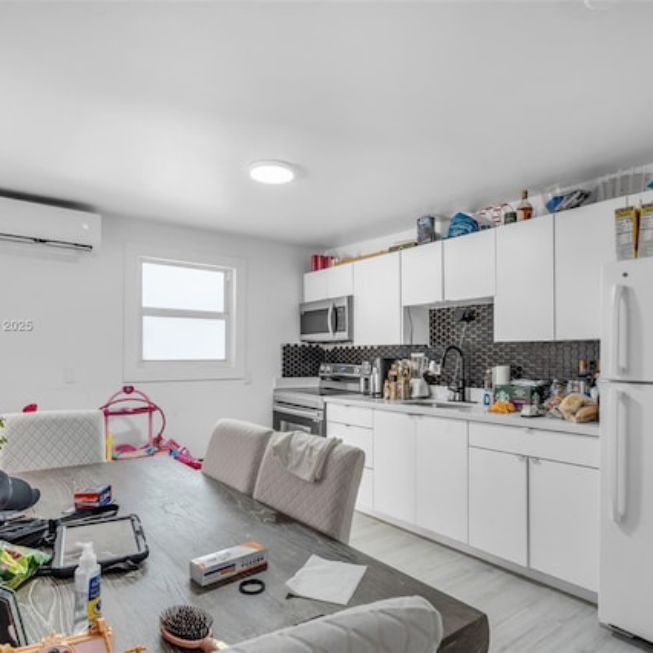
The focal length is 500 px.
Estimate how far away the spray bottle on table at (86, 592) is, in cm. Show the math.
Edge pixels: (88, 542), (86, 632)
Actual size ≈ 16.6 cm
Size in pixels = sqrt((88 - 86)^2 + (632 - 542)^2) = 90 px
Depth = focal length * actual size / size in pixels = 500 * 16.6 / 90 = 92.2 cm
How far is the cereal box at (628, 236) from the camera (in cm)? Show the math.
Edge pixels: (626, 206), (626, 259)
Actual size ≈ 26.1 cm
Size in pixels = 259 - 206 = 53 px
Depth = focal length * actual size / size in pixels = 500 * 26.1 / 53 = 246.2 cm
